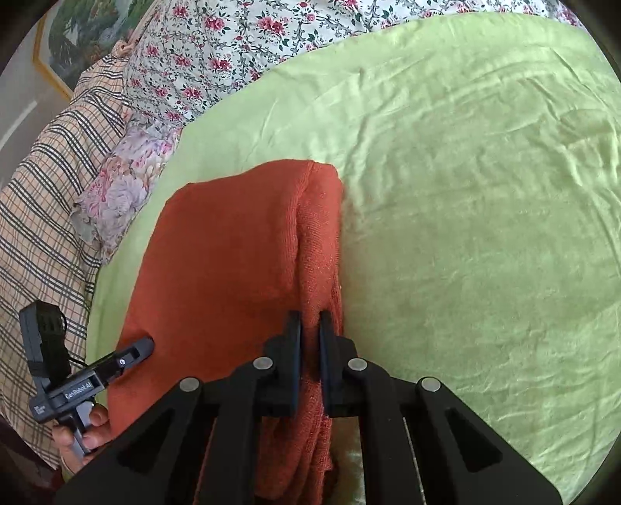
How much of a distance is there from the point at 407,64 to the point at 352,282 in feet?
0.908

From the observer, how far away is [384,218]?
0.147 m

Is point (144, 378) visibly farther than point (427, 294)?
Yes

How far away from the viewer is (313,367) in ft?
0.326

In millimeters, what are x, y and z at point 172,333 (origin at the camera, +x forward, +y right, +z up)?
(167, -111, -62)

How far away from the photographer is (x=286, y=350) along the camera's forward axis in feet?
0.295

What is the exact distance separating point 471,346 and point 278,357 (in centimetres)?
7.8

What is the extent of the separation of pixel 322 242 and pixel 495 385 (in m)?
0.109

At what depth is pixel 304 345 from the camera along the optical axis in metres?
0.104

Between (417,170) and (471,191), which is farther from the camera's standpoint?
(417,170)

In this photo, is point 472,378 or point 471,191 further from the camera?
point 471,191

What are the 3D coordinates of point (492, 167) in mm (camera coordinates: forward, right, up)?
(109, 116, 56)

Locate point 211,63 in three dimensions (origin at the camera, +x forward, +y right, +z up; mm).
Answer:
(357, -207, 416)

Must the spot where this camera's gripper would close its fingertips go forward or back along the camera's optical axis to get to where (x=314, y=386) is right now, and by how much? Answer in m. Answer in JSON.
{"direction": "back", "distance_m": 0.035}

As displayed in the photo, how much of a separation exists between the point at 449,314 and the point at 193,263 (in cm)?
18.7

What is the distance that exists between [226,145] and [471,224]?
38.4 cm

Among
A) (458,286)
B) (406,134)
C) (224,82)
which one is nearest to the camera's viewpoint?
(458,286)

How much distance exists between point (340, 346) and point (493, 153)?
15.3cm

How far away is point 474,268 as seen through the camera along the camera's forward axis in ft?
0.303

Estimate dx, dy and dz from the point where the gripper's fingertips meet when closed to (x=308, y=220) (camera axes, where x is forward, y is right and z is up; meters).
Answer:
(0.004, -0.001, 0.057)

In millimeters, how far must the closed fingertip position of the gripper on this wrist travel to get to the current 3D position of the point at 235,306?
49

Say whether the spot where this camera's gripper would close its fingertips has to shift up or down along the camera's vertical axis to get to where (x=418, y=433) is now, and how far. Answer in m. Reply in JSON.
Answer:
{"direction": "down", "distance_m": 0.021}

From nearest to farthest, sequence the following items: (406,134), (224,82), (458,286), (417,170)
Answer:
(458,286)
(417,170)
(406,134)
(224,82)

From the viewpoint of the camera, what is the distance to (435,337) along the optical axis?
8.8 cm

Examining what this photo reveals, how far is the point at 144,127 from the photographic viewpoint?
54.5 centimetres

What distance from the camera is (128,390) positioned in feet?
0.509

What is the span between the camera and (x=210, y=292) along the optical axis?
6.34 inches
